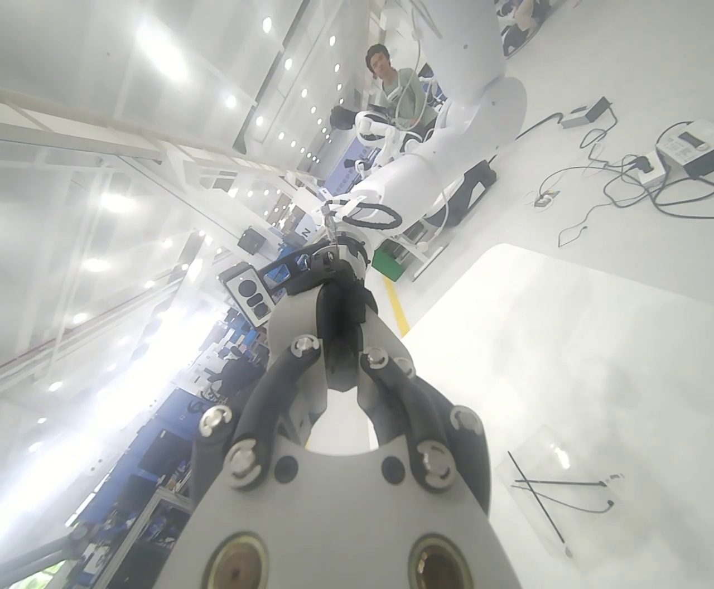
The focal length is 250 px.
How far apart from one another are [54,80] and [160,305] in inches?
256.81

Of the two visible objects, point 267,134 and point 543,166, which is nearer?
point 543,166

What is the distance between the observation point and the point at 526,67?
3.560 m

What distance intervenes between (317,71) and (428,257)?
10.146 m

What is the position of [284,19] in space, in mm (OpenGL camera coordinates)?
(-1861, 8598, -7820)

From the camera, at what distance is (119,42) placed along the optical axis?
522.2cm

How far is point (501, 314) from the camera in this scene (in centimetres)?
53.1

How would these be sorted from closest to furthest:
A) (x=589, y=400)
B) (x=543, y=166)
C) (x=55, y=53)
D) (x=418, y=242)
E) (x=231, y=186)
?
(x=589, y=400) → (x=543, y=166) → (x=418, y=242) → (x=55, y=53) → (x=231, y=186)

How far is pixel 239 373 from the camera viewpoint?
421.6 cm

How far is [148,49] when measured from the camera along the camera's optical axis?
18.770ft

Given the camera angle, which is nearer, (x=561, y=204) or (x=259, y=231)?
(x=561, y=204)

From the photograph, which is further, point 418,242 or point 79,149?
point 79,149

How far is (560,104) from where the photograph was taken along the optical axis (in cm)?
218.1

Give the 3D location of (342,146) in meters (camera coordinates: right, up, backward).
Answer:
(-0.025, 6.027, -10.240)

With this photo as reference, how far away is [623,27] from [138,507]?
6199 millimetres

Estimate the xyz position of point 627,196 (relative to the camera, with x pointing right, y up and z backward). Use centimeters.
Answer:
(135.0, 45.9, -118.0)

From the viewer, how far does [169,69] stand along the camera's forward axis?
20.883ft

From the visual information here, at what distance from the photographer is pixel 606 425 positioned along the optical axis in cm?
30.1

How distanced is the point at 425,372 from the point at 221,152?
12.068 m

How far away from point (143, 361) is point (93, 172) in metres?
5.980

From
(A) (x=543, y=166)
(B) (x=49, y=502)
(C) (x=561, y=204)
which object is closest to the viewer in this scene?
(C) (x=561, y=204)

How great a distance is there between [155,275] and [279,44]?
30.712 ft

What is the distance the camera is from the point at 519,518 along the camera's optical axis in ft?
1.048
